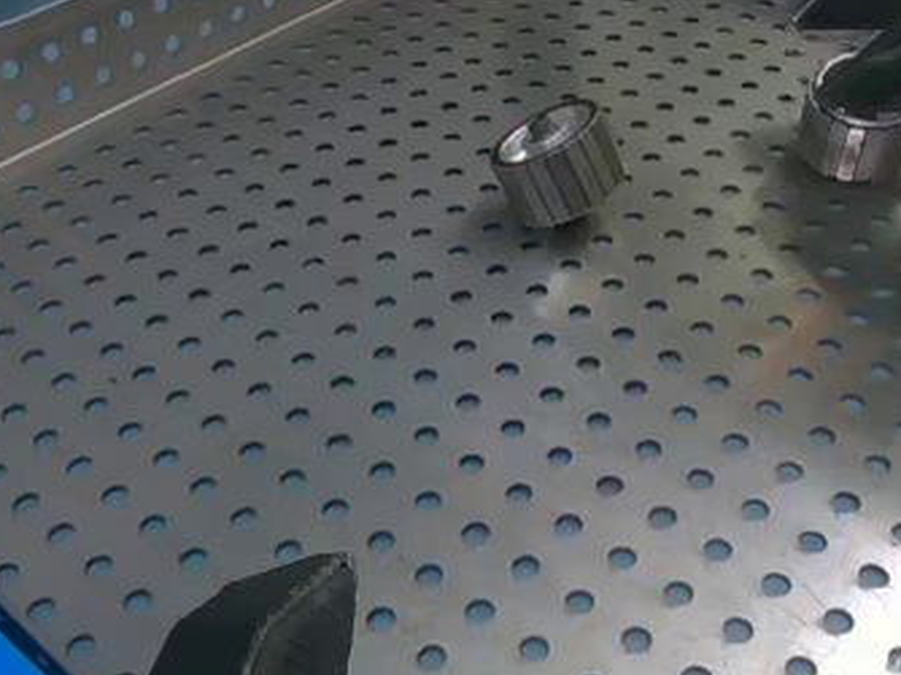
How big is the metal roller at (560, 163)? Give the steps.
Real size ≈ 3.3 cm
Opposite edges: (505, 191), (611, 138)
Size in the image = √((611 - 505)² + (191 - 138)²) = 119 px
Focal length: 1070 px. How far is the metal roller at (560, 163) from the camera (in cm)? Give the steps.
Distance = focal length · real size / size in the image = 1070 · 3.3 / 119 = 29.7 cm
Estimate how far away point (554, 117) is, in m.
0.311
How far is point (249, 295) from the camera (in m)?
0.304
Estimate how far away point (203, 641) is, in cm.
8.1
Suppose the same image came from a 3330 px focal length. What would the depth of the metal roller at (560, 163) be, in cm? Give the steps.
Distance = focal length · real size / size in the image = 3330 · 3.3 / 119 = 92.3 cm
